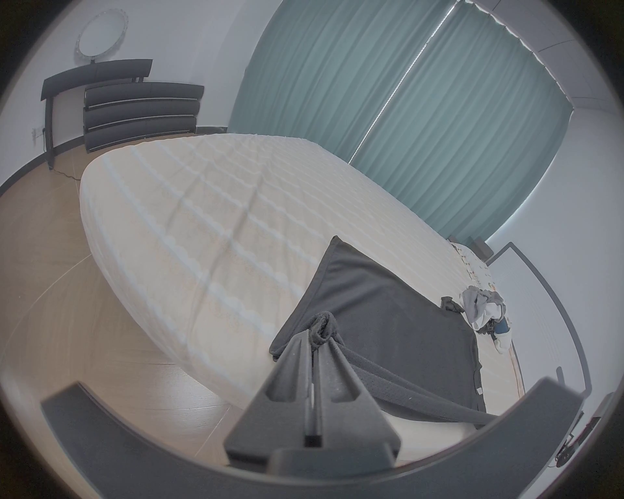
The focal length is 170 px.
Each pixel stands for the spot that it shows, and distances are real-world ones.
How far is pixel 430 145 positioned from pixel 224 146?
5.322 feet

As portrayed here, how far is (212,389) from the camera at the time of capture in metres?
0.17

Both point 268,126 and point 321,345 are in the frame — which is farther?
point 268,126

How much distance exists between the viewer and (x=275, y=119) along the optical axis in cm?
152.0

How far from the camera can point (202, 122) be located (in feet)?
4.78

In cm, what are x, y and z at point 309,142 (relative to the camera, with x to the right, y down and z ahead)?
(-1.5, -80.7, 114.0)

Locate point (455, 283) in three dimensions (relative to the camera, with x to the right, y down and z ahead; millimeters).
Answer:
(691, 159, 649)

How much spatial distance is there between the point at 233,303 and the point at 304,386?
0.560ft

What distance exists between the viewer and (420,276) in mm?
488

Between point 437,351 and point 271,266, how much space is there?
15.94 inches

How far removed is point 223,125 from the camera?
5.519ft

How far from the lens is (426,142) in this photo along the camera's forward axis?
1.16 metres

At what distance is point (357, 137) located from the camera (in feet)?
4.47

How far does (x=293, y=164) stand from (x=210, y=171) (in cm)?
35.9

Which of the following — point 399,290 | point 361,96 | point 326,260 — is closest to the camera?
point 326,260

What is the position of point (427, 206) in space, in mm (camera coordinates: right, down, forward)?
(1155, -429, 1449)

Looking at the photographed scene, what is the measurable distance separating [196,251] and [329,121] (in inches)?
67.55

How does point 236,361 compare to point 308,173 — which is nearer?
point 236,361

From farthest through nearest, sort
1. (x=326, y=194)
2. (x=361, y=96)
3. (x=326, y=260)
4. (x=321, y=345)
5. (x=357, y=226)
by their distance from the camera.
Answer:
(x=361, y=96) > (x=326, y=194) > (x=357, y=226) > (x=326, y=260) > (x=321, y=345)

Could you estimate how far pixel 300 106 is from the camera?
1.37 m

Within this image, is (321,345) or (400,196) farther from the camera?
(400,196)

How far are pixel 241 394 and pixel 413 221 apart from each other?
1161mm

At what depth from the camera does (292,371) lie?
0.197 feet
